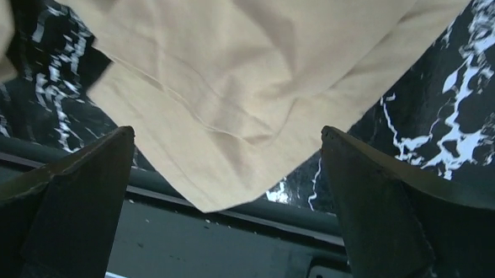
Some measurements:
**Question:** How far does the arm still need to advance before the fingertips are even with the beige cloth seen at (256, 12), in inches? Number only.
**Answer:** 4.9

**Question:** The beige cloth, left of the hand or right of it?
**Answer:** right

